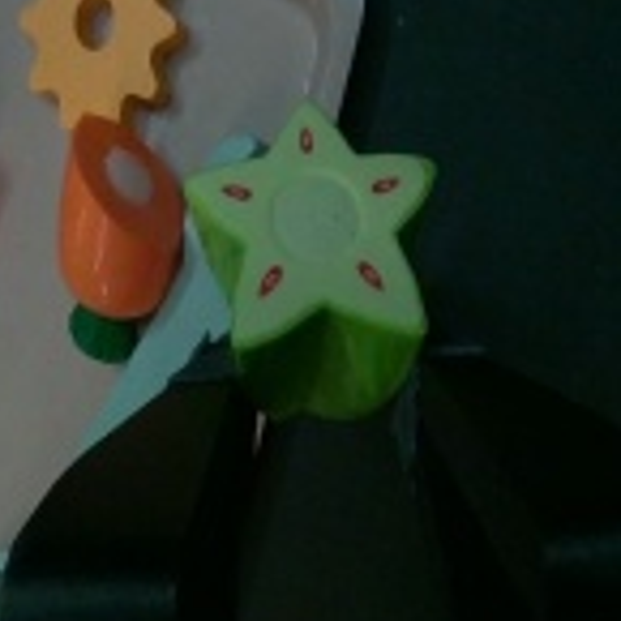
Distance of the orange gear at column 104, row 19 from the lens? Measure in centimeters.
19.0 cm

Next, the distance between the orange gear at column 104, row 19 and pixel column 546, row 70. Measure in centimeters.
12.2 cm

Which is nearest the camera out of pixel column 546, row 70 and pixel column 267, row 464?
Pixel column 546, row 70

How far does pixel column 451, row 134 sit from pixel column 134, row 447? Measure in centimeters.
10.8 cm

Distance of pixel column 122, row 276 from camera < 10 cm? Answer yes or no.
No

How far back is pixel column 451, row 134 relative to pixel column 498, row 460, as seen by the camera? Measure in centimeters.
8.3 cm

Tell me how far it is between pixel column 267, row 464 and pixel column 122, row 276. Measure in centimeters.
5.5 cm

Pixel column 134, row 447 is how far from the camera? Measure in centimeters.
9.2 cm

